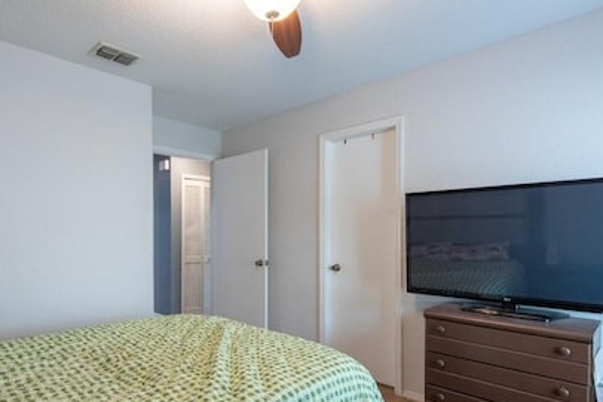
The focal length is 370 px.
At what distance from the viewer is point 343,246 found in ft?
10.6

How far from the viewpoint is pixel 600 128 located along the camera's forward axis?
228 cm

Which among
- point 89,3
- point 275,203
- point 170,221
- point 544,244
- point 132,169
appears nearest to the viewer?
point 89,3

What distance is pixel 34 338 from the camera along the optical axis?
1594mm

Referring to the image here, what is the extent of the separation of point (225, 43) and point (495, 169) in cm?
181

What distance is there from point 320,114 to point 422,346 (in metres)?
1.99

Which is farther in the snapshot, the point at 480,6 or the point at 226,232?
the point at 226,232

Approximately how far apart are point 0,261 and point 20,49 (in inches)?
51.6

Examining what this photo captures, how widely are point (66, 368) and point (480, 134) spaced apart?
2628mm

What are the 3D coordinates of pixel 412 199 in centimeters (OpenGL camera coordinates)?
(68, -1, -260)

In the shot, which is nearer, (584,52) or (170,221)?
(584,52)

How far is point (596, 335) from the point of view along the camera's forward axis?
1.96 m

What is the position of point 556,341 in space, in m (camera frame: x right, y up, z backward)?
(1.17, -0.68, -1.94)

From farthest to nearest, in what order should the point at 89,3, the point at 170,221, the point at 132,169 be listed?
the point at 170,221, the point at 132,169, the point at 89,3

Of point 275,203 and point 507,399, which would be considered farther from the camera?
point 275,203

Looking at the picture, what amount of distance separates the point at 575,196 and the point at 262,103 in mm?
2261

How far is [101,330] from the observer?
1.82 meters

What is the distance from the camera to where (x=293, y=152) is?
11.6 ft

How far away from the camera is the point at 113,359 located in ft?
4.61

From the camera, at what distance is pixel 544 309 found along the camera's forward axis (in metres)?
2.36

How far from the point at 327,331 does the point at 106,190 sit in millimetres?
2134

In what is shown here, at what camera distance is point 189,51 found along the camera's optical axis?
235 centimetres

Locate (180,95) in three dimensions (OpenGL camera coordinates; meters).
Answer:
(-1.02, 0.86, -3.05)
